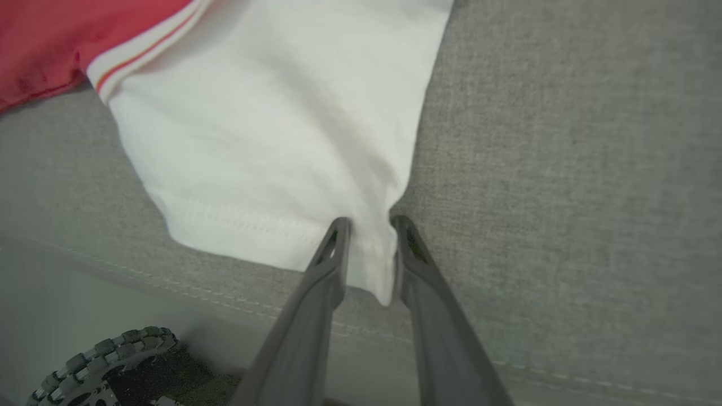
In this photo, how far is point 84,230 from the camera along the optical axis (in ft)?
0.462

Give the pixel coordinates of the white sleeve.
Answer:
(271,140)

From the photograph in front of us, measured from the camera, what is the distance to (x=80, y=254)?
0.144 meters

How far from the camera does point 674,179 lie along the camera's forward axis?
73 mm

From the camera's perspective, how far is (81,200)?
13.9cm
